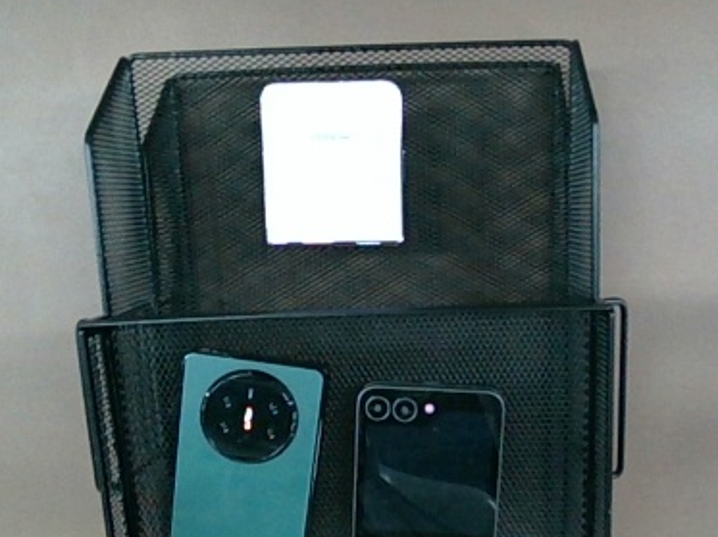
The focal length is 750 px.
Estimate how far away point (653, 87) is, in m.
0.461
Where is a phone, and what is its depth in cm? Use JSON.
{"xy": [251, 414], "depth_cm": 36.6}
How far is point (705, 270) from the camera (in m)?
0.481
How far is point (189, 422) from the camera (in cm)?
36.8
